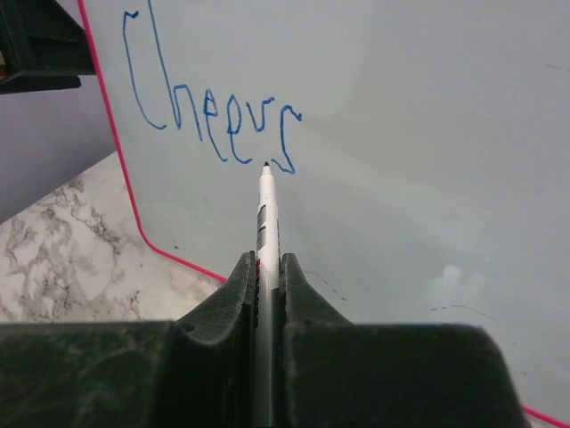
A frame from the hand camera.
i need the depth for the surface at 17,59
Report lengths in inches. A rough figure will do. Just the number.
9

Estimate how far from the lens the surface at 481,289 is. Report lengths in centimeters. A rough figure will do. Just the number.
21

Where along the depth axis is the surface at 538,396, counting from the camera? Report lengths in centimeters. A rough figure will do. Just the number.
23

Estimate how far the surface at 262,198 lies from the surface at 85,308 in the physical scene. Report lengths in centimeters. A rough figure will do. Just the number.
31

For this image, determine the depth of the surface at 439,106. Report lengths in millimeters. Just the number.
177

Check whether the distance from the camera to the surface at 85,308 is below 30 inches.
Yep.

